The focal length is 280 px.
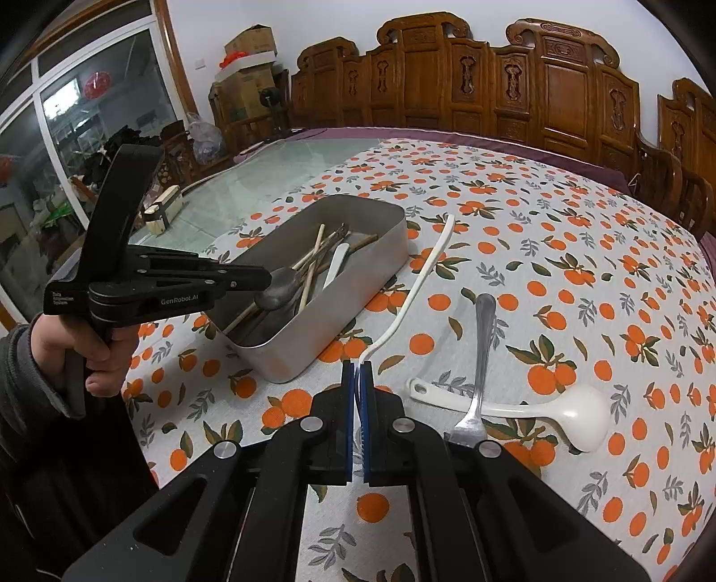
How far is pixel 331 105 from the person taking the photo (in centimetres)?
142.2

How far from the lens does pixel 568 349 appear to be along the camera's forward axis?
0.594ft

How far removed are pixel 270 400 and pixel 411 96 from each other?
1475 mm

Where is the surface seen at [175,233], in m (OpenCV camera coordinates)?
(-0.421, -0.161, 0.527)

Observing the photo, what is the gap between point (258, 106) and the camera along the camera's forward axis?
1501mm

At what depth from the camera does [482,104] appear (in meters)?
0.90

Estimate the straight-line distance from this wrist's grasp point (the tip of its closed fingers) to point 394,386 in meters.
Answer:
0.08

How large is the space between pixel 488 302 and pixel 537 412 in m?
0.12

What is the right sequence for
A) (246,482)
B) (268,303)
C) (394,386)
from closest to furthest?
(246,482), (394,386), (268,303)

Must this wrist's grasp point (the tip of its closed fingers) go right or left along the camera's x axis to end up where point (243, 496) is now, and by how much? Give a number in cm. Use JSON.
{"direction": "left", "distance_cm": 3.3}

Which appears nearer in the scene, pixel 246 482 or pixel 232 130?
pixel 246 482

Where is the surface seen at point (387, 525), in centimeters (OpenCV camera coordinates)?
(1.9, 13.9, 12.9)

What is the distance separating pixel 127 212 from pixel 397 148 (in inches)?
24.59

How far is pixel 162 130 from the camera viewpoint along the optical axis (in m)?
0.83

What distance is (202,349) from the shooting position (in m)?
0.26

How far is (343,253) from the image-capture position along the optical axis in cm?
30.0

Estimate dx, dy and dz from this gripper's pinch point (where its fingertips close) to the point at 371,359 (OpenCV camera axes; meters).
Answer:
(0.011, 0.009, 0.089)

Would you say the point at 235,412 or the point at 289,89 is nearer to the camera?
the point at 235,412

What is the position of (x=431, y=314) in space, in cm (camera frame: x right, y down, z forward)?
(6.6, 1.1, 23.8)

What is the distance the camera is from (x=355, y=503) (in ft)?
0.47

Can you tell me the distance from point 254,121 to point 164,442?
6.428 ft

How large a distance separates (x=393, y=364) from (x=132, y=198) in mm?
213

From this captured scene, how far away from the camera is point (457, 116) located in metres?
1.01

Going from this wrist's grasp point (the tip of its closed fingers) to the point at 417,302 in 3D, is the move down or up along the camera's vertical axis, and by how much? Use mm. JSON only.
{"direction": "up", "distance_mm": 36}

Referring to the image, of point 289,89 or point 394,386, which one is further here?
point 289,89

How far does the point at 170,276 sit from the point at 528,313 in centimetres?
28.5

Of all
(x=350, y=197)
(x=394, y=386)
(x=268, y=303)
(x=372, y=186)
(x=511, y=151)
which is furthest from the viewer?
(x=511, y=151)
